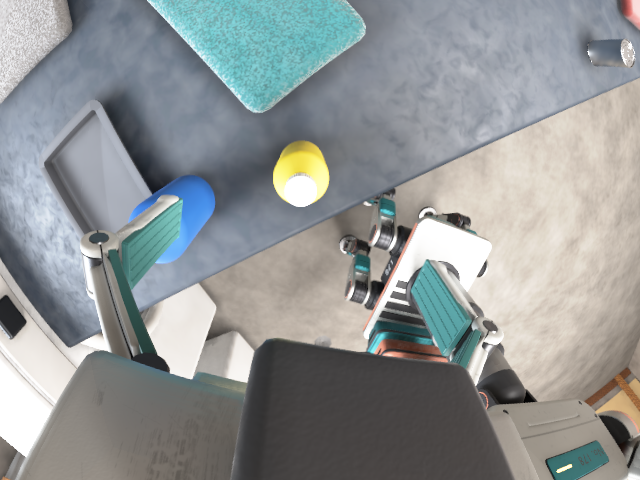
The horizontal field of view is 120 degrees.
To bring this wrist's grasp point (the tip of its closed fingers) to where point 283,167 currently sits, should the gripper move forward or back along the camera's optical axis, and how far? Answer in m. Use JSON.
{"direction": "forward", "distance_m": 0.179}

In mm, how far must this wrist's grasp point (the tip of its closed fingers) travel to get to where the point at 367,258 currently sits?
976

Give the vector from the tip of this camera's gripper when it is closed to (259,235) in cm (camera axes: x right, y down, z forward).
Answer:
(-9.8, -1.2, 36.0)

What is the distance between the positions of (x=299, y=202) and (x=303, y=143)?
14.5 cm

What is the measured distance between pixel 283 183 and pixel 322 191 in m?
0.051

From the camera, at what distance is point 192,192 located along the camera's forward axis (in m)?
0.419

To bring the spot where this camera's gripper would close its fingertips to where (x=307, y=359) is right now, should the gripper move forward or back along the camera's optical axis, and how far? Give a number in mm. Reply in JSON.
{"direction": "back", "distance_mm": 139}

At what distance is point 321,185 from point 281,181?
0.156 ft

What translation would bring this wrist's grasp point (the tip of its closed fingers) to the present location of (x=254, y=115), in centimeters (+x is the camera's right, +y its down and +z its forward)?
(-9.4, -19.9, 27.4)

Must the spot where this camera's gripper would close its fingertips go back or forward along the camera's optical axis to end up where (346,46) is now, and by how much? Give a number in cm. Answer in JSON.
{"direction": "forward", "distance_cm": 20.3}

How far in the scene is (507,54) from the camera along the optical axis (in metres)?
0.407

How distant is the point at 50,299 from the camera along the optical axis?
574 millimetres

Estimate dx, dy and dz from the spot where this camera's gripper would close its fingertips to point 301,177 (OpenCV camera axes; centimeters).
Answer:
(-1.0, -6.9, 14.0)

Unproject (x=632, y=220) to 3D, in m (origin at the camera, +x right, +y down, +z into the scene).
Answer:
(2.536, -0.158, 1.552)

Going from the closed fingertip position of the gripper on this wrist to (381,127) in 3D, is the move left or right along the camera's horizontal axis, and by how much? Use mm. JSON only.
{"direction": "right", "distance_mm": 108}

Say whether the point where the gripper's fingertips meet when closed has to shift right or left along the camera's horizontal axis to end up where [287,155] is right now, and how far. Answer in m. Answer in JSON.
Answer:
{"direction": "left", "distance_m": 0.030}

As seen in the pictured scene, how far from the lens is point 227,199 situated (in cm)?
50.1

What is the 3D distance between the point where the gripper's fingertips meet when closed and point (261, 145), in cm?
34.3

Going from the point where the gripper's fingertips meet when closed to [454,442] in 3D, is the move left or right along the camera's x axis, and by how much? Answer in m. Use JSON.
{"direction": "right", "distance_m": 0.024}

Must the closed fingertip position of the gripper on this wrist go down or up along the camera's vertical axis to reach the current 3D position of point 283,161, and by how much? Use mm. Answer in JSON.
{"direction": "up", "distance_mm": 98}
